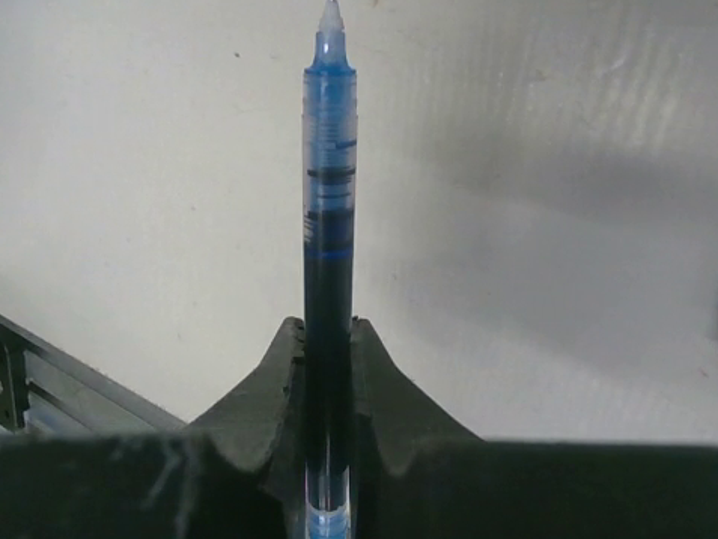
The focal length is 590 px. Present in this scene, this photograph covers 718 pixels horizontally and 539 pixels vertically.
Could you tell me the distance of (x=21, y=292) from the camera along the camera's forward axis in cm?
32.8

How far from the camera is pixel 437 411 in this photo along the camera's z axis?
8.9 cm

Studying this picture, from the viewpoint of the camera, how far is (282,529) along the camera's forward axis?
0.240 ft

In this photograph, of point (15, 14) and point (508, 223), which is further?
point (15, 14)

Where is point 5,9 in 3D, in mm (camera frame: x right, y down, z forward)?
(-169, -124, 269)

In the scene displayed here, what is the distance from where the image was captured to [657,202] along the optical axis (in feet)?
0.488

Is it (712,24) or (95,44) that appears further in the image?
(95,44)

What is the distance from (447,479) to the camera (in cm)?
4.1

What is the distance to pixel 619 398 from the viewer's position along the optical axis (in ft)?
0.545

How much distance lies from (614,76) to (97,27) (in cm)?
20.4

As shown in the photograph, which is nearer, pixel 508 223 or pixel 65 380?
pixel 508 223

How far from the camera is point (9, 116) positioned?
290mm

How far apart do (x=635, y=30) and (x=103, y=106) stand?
20.9 cm

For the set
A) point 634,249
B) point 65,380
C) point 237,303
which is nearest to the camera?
point 634,249

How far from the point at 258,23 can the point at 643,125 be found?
0.126 metres

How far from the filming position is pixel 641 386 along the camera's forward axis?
0.532ft

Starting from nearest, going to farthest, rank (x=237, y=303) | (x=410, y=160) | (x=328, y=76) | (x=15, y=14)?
(x=328, y=76)
(x=410, y=160)
(x=237, y=303)
(x=15, y=14)

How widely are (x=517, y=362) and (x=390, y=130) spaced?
81 mm

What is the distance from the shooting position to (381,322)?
202mm

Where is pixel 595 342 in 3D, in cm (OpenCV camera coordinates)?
(6.6, 2.0, 16.6)

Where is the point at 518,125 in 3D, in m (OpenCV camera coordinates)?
(0.044, -0.039, 0.161)

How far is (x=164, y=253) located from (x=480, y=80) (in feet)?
0.509

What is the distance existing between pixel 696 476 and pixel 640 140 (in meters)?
0.132
